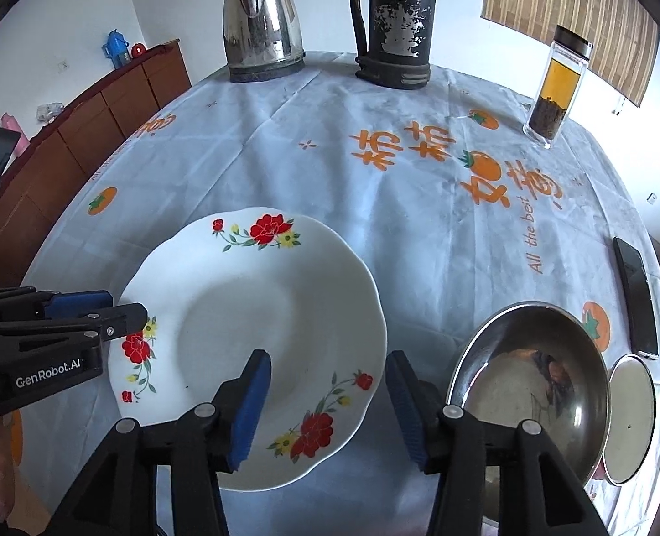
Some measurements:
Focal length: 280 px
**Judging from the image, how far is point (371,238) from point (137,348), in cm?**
19.6

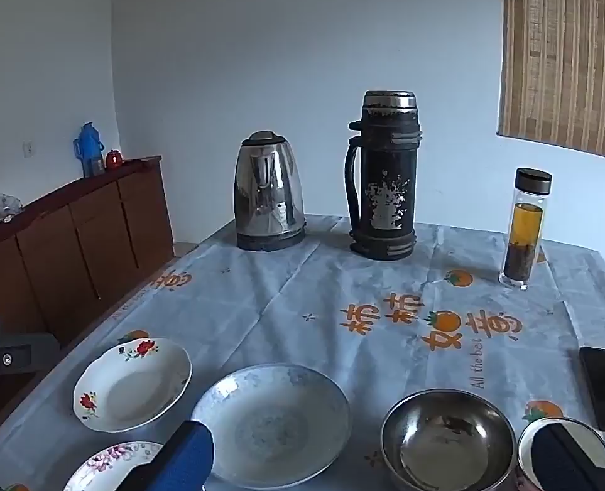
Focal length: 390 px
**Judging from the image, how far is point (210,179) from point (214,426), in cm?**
229.4

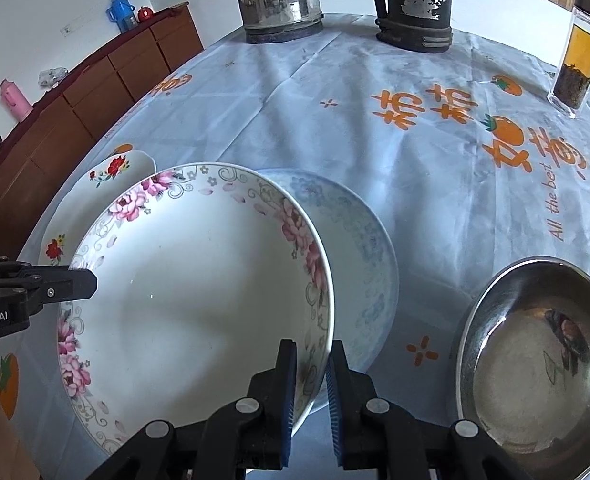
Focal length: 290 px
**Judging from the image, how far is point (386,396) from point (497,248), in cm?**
14.1

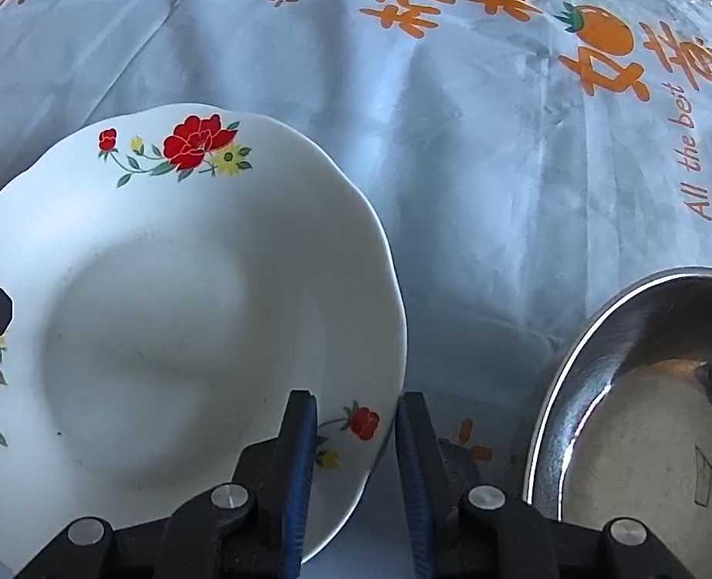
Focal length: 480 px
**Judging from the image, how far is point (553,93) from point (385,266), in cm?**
16.4

